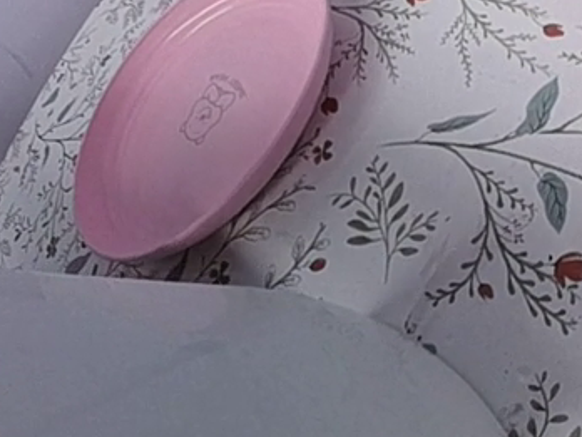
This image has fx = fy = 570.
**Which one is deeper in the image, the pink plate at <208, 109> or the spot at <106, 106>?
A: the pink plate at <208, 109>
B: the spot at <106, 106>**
B

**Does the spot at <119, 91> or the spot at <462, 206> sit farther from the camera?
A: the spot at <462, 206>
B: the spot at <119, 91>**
B

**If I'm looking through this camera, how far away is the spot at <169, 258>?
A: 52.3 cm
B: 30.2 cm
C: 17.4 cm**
B

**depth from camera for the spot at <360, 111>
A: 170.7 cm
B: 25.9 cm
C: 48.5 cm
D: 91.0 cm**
B

